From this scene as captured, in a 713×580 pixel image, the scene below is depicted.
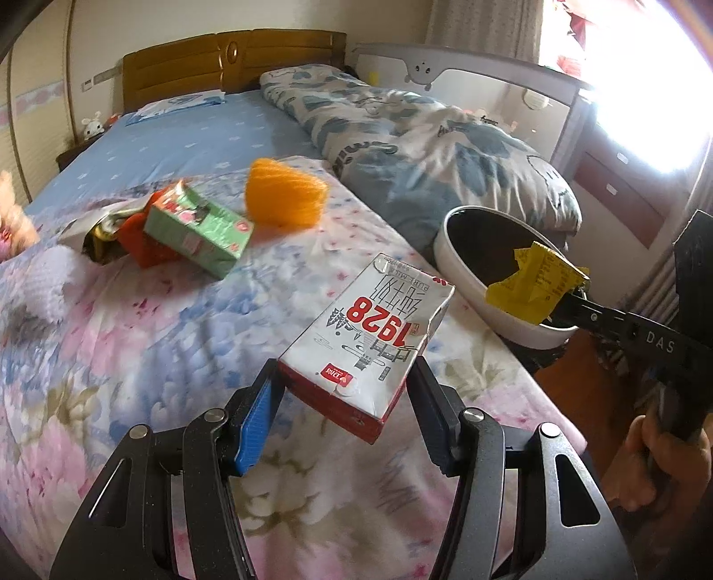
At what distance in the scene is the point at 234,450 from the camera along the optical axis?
63 millimetres

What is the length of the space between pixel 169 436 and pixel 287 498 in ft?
0.266

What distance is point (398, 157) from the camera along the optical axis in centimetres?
38.5

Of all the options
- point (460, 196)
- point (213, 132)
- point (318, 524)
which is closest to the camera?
point (318, 524)

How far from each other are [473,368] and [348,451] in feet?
0.339

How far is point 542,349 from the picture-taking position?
20.3 cm

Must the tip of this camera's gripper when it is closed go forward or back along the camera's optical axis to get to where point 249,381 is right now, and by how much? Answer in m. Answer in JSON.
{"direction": "forward", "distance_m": 0.025}

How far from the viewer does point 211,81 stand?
1.399m

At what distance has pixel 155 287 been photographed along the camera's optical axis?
0.648 ft

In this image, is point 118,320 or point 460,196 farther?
point 460,196

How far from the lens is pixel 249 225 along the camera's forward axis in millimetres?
224

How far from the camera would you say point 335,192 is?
0.328 m

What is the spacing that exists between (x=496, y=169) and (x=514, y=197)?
0.059 metres

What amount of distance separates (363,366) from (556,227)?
0.572 meters

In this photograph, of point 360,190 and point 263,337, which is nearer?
point 263,337

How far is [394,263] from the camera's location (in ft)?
0.460

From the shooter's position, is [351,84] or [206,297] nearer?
[206,297]

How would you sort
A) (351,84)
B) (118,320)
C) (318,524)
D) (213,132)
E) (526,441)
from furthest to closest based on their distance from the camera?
(351,84) > (213,132) > (118,320) > (318,524) > (526,441)

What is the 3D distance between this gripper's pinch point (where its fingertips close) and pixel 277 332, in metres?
0.069

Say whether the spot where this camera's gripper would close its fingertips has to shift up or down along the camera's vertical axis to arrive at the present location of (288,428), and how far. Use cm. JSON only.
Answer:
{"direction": "down", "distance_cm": 4.1}

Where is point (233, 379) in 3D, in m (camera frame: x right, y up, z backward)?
(-0.068, -0.053, -0.155)

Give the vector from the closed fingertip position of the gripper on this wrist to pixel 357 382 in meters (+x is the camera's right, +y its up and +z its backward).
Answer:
(0.005, 0.002, 0.035)

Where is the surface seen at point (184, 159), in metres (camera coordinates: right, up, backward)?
(-0.437, 0.369, -0.601)

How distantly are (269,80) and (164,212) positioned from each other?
185.9cm

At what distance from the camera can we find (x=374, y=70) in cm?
139.2

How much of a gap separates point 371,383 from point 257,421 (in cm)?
4.2

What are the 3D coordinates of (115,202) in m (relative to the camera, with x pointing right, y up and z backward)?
(-0.473, 0.187, -0.400)
